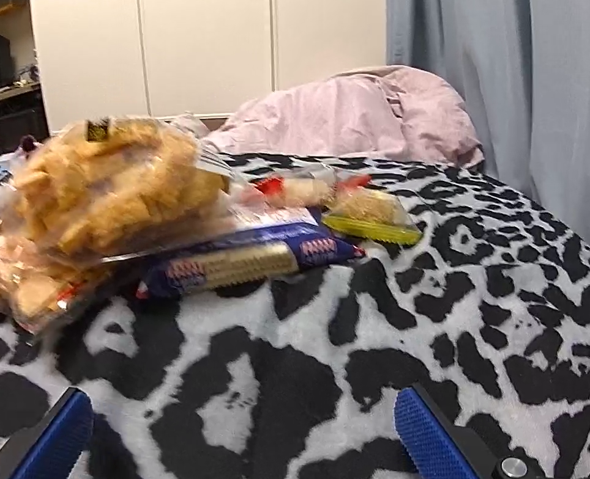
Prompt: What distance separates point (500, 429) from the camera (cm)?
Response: I'd estimate 12.2cm.

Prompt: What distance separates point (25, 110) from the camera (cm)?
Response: I'd estimate 119.5cm.

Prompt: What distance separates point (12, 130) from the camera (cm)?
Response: I'd estimate 120.7cm.

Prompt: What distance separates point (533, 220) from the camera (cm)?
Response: I'd estimate 28.7cm.

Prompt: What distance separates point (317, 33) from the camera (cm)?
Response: I'd estimate 113.7cm.

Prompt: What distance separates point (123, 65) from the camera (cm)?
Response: I'd estimate 114.5cm.

